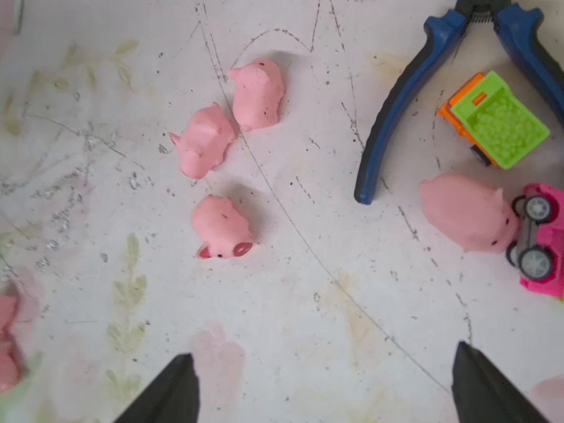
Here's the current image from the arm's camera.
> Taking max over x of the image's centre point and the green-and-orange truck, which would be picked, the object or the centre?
The object.
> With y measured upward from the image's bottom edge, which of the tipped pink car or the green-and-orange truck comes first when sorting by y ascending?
The tipped pink car.
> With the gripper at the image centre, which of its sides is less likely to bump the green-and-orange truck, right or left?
Left.
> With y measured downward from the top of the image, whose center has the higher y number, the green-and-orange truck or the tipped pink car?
The tipped pink car.
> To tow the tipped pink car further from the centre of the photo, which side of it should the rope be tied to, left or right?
Right.
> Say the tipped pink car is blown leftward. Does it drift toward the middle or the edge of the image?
The middle.
